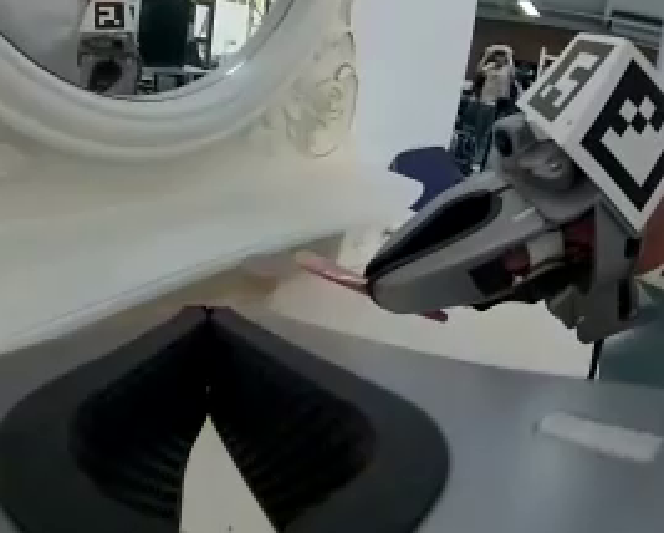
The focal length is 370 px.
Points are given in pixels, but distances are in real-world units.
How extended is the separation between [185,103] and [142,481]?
31.6 cm

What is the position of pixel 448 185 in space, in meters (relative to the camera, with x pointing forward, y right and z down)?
(1.035, 0.317, -0.201)

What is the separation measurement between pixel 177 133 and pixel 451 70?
2.909 feet

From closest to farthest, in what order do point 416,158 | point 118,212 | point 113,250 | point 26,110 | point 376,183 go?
point 26,110, point 113,250, point 118,212, point 376,183, point 416,158

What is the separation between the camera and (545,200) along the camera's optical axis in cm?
20.4

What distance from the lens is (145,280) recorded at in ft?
0.80

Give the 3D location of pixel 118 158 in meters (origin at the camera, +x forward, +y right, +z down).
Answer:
(0.267, -0.174, -0.082)

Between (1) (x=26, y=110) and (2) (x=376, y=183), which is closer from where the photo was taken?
(1) (x=26, y=110)

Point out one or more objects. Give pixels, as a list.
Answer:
- pink stick (332, 275)

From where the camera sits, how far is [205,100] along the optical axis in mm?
323

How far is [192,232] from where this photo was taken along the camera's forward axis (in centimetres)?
31.4

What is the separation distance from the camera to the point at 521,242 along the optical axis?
0.664 ft

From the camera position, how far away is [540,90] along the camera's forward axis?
0.21 metres

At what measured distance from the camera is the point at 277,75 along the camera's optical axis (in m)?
0.38

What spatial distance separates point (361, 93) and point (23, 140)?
49.5 cm

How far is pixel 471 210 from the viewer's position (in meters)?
0.26

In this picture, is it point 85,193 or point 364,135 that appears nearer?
point 85,193

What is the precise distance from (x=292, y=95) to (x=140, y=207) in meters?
0.23
